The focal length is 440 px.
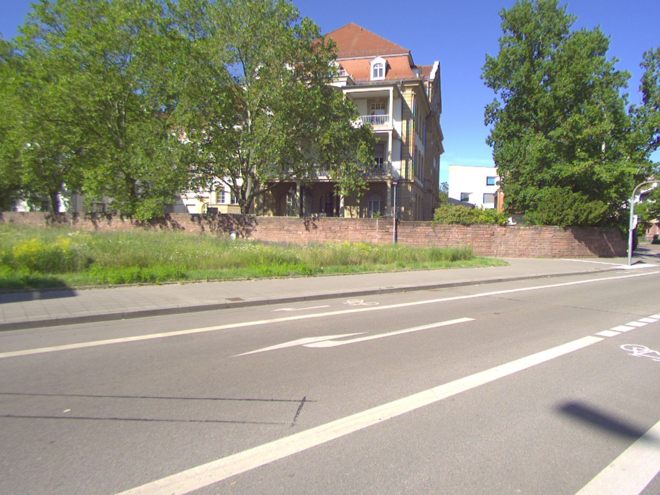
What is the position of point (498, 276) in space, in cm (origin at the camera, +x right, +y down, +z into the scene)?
(631, 104, 1611)

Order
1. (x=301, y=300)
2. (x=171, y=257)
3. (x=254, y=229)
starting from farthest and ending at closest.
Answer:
(x=254, y=229)
(x=171, y=257)
(x=301, y=300)

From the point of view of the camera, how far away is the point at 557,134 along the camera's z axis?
31.5 meters

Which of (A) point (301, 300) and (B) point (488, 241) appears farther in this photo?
(B) point (488, 241)

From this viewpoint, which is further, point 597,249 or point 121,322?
point 597,249

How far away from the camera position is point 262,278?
13.1m

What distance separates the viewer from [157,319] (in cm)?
811

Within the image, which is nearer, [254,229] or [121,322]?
[121,322]

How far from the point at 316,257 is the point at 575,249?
2409 centimetres

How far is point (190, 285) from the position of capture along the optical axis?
11465mm

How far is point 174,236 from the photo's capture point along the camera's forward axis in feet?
69.9

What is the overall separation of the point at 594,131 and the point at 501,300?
85.0ft

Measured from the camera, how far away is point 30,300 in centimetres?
885

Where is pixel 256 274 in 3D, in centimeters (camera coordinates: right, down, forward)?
(-217, 78, 1323)

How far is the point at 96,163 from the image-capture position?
3473 centimetres

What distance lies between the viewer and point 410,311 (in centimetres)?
907

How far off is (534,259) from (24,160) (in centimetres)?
3718

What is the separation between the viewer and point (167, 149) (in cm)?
2857

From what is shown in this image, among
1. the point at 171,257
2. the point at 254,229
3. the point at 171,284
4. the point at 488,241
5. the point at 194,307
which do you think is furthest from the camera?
the point at 254,229

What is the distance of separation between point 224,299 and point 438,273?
8.93 m

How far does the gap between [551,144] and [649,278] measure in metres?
17.9

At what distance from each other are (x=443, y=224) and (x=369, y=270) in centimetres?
1512

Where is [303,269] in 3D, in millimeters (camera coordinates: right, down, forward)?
(-841, 695, 14376)
